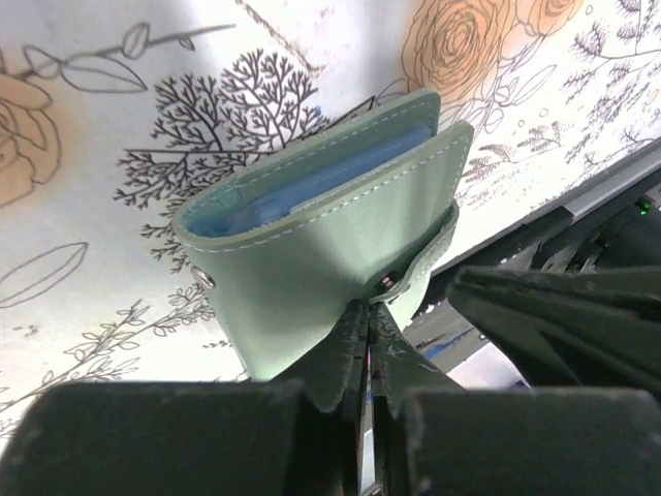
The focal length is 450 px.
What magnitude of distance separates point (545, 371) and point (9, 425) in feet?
0.479

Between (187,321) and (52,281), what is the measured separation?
3.8cm

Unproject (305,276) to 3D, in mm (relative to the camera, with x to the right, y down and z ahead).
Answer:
(-6, 7, 113)

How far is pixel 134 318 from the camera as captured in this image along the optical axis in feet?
0.373

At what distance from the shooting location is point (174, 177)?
0.308 feet

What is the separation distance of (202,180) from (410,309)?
0.096 meters

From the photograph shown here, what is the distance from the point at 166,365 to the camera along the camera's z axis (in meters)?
0.134

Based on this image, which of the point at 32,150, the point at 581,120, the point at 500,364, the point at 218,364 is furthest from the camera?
the point at 500,364

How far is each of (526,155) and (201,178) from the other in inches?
5.38

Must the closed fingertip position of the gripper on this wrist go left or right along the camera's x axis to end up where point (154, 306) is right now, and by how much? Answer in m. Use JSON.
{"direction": "left", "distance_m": 0.056}

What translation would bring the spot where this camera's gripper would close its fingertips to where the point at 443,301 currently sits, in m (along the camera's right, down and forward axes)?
(0.048, 0.008, 0.082)

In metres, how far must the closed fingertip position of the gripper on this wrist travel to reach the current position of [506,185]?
0.088

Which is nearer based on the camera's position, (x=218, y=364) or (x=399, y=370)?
(x=399, y=370)

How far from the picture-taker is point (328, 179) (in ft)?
0.356

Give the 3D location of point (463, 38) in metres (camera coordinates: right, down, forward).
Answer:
(0.035, -0.055, 0.113)

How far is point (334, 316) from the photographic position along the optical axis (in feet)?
0.443

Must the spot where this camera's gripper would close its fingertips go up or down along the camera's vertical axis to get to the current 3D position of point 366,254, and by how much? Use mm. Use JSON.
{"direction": "up", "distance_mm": 18}

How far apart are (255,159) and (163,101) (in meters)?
0.024

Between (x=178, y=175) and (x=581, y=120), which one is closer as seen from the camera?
(x=178, y=175)

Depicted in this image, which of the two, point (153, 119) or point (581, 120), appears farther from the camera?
point (581, 120)

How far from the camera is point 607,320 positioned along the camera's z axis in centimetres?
10.3

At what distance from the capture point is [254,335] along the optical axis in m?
0.120

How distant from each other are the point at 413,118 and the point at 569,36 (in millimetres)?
72

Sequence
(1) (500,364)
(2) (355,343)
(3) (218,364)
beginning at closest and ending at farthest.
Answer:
1. (2) (355,343)
2. (3) (218,364)
3. (1) (500,364)

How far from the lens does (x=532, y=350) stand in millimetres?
131

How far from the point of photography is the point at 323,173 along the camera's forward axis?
0.108 metres

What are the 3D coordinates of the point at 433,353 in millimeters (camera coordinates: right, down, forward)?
(65, 67, 275)
